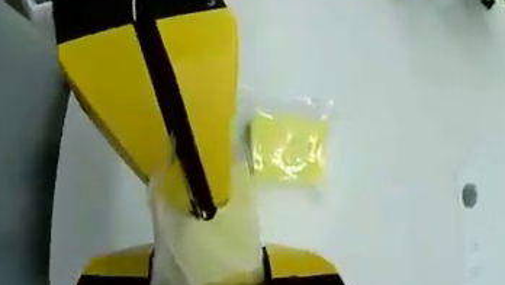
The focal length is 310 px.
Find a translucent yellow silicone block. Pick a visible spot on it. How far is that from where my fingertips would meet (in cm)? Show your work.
Where the fingertips would meet: at (235, 237), depth ~ 12.8 cm
Translucent yellow silicone block: at (286, 140), depth ~ 32.6 cm
Forward = object depth - fingertip depth = 32.6 - 12.8 = 19.8 cm
Right of the fingertips ~ 7.3 cm
Down from the fingertips ~ -2.4 cm
Total distance = sqrt(forward**2 + right**2 + down**2) = sqrt(19.8**2 + 7.3**2 + (-2.4)**2) = 21.2 cm
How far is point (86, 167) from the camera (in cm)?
35.0
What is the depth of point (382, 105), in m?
0.387
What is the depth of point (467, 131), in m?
0.373
